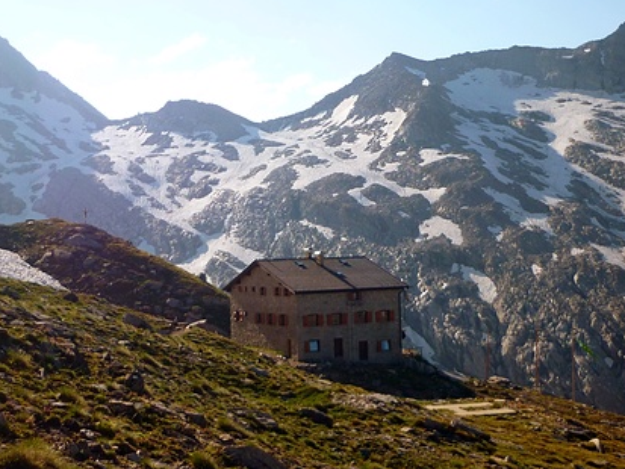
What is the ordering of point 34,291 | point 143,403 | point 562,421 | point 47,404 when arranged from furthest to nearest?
point 562,421
point 34,291
point 143,403
point 47,404

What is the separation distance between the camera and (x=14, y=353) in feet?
87.7

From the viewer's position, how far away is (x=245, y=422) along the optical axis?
3211 cm

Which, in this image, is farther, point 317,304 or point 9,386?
point 317,304

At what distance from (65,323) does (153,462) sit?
67.3ft

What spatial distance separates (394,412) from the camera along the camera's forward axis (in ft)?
141

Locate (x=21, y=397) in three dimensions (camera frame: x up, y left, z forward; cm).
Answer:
(-448, 799, 2289)

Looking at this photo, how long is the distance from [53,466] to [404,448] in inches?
786

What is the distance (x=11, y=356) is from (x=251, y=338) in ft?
175

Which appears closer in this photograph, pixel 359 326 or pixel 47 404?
pixel 47 404

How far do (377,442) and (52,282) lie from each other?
167 ft

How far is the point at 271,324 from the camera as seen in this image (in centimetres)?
7728

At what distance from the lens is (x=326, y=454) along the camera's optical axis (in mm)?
30905

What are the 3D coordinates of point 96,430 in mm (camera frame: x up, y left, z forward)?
(-5246, 5780, 22160)

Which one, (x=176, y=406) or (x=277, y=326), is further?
(x=277, y=326)

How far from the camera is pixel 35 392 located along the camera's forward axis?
2409cm

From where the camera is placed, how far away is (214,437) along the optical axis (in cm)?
2635

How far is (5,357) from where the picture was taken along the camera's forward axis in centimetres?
2631

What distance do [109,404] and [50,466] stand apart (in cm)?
789

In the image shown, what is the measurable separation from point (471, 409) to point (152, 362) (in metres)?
29.2

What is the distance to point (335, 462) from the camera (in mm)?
30088

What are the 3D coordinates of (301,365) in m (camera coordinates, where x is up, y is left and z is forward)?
(-10.63, 0.81, 65.84)

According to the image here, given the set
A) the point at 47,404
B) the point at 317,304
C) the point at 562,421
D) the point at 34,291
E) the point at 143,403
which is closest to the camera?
the point at 47,404
